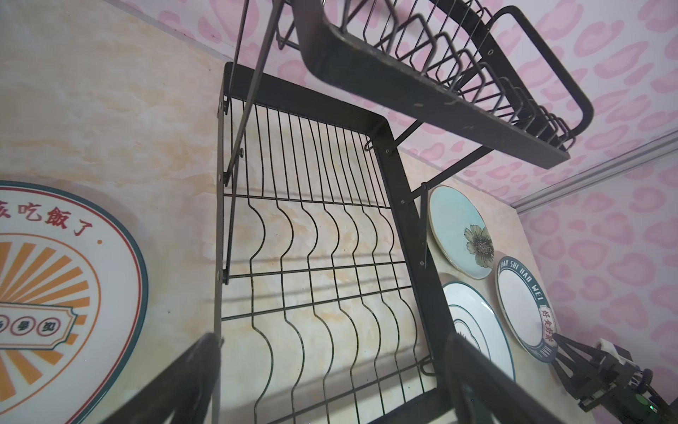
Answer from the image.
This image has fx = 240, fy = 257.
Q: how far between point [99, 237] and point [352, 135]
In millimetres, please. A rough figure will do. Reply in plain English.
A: About 391 mm apart.
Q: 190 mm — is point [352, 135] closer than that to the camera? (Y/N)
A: N
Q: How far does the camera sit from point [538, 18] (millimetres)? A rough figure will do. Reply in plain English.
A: 370 mm, roughly.
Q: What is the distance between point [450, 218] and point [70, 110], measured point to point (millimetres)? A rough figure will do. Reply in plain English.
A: It's about 634 mm.
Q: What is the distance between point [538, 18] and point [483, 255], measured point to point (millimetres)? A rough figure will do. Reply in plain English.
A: 407 mm
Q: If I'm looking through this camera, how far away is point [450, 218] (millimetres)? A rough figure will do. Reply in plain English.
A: It's 539 mm away.
